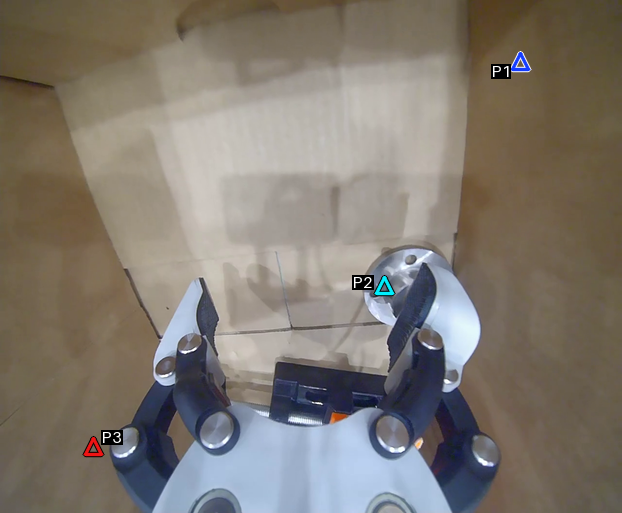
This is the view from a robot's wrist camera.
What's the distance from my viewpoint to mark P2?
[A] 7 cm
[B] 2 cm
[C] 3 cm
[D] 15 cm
[D] 15 cm
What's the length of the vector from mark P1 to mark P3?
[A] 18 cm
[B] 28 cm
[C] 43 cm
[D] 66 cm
[B] 28 cm
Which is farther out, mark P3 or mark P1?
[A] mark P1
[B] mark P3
[B] mark P3
